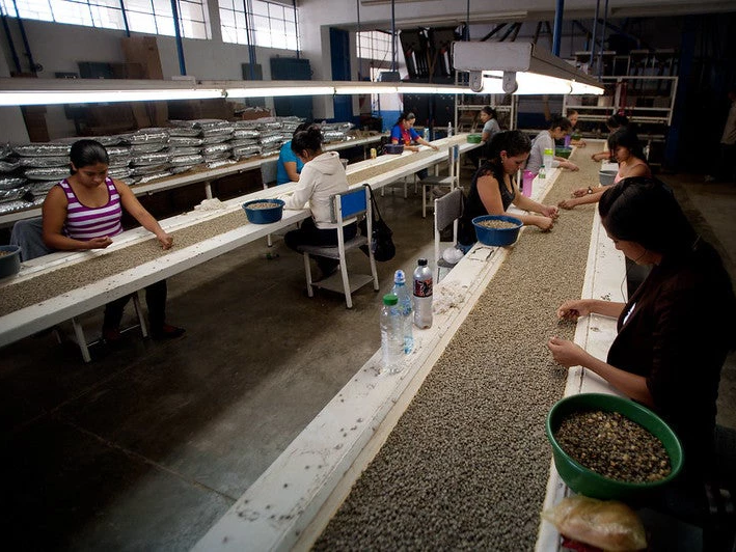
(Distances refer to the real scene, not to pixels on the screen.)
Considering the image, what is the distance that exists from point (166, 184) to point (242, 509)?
16.3ft

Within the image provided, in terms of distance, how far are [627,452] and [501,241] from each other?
160 centimetres

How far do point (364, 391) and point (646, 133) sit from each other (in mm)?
10099

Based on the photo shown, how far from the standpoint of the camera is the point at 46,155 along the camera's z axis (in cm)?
428

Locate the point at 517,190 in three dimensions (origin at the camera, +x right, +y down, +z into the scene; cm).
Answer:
(109, -62, 325)

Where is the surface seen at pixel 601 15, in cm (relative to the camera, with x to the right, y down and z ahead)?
(445, -496, 847)

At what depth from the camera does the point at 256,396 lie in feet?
9.10

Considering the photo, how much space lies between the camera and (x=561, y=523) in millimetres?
859

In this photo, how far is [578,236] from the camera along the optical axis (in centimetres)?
276

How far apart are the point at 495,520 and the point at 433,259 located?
13.2 feet

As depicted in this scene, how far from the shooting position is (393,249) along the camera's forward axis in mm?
4019

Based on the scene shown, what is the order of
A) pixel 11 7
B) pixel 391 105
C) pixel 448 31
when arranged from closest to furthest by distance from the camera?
1. pixel 11 7
2. pixel 448 31
3. pixel 391 105

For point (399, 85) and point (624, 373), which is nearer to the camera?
point (624, 373)

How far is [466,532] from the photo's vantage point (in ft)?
3.09

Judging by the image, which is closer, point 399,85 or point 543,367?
point 543,367

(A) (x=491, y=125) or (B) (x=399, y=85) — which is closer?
(B) (x=399, y=85)

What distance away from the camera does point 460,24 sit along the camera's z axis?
946 cm

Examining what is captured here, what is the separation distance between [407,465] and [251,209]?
2.56 m

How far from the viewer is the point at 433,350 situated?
5.13 ft

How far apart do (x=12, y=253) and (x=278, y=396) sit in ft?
5.22

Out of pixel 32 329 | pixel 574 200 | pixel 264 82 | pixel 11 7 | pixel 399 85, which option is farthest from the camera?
pixel 11 7

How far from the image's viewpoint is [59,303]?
6.92 ft

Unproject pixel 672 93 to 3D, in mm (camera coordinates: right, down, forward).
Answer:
(5714, -3420, 8335)
